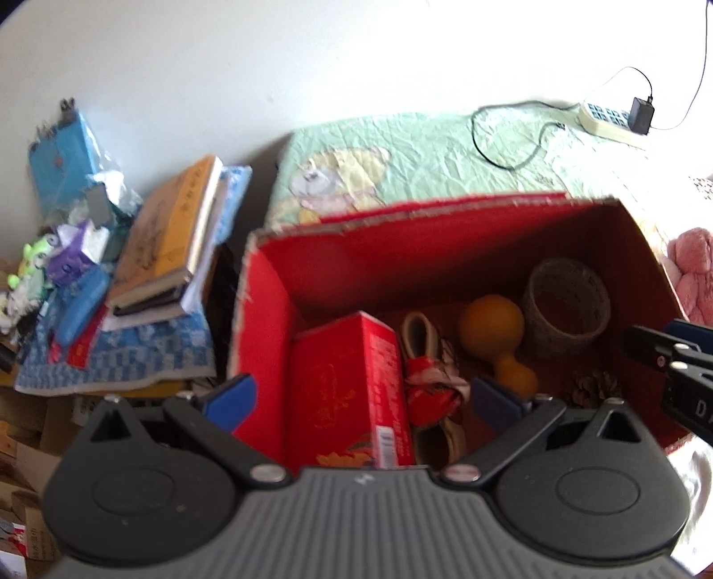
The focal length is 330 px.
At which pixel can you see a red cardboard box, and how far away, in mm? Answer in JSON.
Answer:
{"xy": [268, 312], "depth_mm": 231}

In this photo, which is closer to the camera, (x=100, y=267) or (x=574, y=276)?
(x=574, y=276)

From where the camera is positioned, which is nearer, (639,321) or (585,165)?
(639,321)

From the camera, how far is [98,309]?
0.402 m

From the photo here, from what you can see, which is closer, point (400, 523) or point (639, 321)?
point (400, 523)

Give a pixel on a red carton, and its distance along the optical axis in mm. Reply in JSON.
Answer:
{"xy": [348, 392], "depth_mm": 214}

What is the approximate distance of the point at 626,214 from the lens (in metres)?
0.189

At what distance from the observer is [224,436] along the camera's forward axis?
2.80 inches

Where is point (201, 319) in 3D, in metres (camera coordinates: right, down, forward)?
(-0.199, 0.028, 0.362)

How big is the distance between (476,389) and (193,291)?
358mm

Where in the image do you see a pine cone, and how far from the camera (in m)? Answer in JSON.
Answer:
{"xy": [593, 390], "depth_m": 0.211}

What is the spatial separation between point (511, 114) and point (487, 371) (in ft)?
1.629

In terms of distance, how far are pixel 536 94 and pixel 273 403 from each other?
0.678 metres

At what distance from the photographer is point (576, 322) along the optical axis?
277 millimetres

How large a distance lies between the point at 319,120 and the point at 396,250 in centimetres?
44.0

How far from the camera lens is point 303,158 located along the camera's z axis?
1.624 ft

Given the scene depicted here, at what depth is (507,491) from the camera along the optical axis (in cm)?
5.1

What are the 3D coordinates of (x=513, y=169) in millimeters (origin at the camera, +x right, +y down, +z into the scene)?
(208, -181, 417)

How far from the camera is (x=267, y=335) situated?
223 mm

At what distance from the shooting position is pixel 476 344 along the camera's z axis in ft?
0.818

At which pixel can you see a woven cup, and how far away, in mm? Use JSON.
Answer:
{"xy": [566, 303], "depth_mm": 289}

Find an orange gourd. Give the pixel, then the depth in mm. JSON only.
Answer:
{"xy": [495, 330], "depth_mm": 243}
